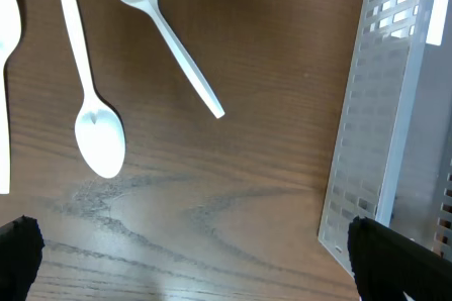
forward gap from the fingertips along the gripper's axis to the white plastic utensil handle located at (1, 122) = 15.7 cm
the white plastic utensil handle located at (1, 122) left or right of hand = left
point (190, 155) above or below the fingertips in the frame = above
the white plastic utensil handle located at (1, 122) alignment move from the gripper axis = left by 14.8 cm / down by 4.2 cm
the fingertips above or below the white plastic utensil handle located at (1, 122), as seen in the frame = below
